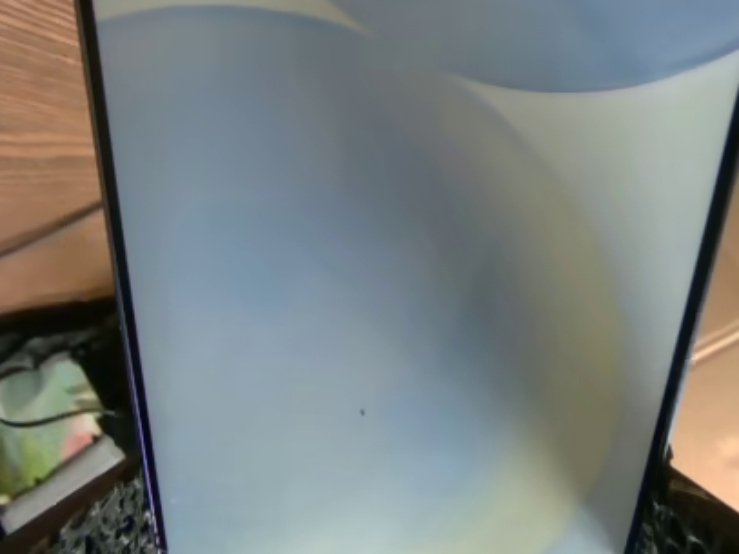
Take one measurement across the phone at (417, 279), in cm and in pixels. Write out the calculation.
Real size ≈ 7.5 cm
Edge pixels: (118, 279), (707, 279)
Size in the image = 707 − 118 = 589 px
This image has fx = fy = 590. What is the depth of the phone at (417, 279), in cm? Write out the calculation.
Distance from the camera = focal length × real size / size in the image = 590 × 7.5 / 589 = 7.5 cm
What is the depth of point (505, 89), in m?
0.068
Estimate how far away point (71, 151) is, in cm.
31.8
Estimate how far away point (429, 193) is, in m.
0.071
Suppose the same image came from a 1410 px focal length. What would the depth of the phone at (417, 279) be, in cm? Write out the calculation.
Distance from the camera = focal length × real size / size in the image = 1410 × 7.5 / 589 = 18.0 cm
